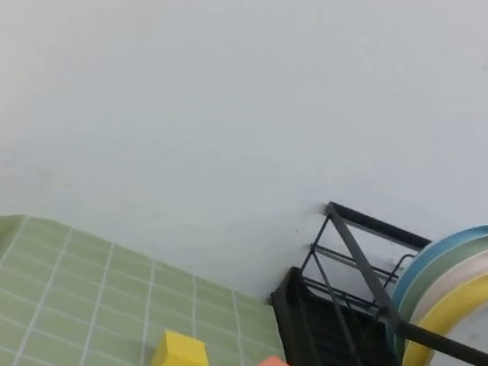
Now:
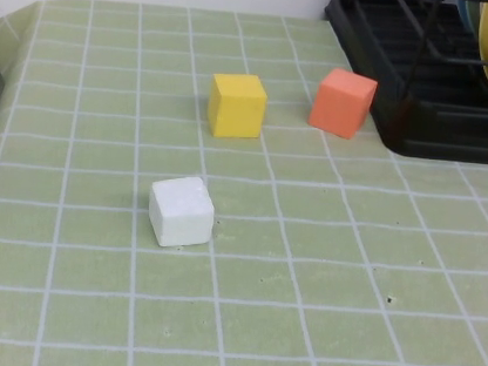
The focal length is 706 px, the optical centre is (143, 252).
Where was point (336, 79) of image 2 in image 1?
[271, 365]
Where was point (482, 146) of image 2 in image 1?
out of view
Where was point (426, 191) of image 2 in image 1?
out of view
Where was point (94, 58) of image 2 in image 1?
[60, 281]
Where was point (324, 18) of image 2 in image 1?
[269, 302]
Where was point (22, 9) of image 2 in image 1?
[6, 217]
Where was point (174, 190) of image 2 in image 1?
out of view
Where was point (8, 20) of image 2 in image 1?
out of view
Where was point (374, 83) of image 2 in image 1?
out of view
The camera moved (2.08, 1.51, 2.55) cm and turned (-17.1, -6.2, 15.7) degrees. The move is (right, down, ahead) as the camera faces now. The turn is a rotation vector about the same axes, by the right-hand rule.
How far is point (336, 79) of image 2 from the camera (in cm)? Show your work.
In image 1: (271, 365)
Lens distortion: small
Corrected for the turn = (271, 365) rotated by (17.1, 6.2, -15.7) degrees = (350, 104)
Disparity in y = 104 - 79 = 25 px
Pixels from centre = 104 - 252 = -148 px
Depth = (focal length * move down - pixels from centre * move ahead) / disparity = (706 * 1.51 - (-148) * 2.55) / 25 = (1066.06 - (-377.4)) / 25 = 1443.46 / 25 = 57.7 cm
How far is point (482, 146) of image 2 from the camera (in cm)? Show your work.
In image 1: out of view, so can't triangulate
Estimated depth ~ 55.9 cm
